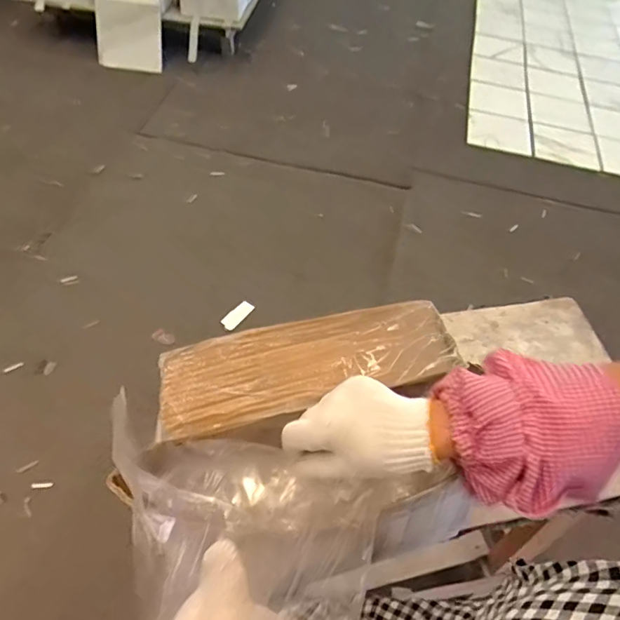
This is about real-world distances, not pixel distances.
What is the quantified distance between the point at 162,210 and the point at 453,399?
187.8 cm

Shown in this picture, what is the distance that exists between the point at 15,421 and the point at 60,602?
1.598 feet

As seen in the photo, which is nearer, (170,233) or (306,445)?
(306,445)

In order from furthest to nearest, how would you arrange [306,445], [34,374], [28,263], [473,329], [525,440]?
[28,263], [34,374], [473,329], [306,445], [525,440]

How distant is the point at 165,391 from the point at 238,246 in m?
1.709

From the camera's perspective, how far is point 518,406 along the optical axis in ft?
1.270

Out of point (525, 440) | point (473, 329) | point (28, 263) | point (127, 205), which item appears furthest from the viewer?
point (127, 205)

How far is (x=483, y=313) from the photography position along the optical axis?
32.55 inches

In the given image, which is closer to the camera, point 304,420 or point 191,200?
point 304,420

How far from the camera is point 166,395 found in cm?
47.9

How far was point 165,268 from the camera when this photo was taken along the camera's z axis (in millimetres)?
2029

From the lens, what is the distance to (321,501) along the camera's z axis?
1.462 ft

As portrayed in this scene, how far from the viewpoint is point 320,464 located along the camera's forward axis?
434 mm

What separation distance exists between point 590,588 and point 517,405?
162mm

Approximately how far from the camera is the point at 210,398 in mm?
472

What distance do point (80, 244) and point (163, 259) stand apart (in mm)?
319

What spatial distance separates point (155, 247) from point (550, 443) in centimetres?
186.6

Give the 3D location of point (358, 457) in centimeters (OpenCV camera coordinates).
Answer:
(4.0, 12.2, 40.8)

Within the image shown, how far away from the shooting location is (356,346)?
1.690 feet

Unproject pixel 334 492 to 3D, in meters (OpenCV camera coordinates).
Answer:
(0.022, 0.162, 0.442)

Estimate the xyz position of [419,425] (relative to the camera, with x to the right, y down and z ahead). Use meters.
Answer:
(0.090, 0.095, 0.407)

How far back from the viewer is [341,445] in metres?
0.410
